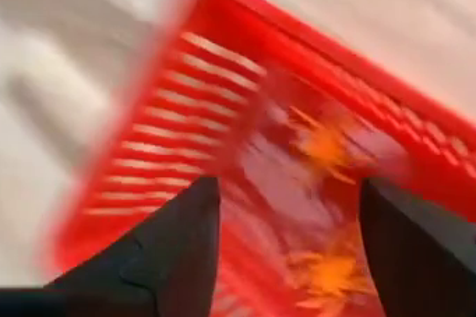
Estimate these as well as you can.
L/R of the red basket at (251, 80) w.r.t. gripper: Left.
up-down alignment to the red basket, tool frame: Up by 0.6 cm.
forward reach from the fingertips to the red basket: 7.6 cm.
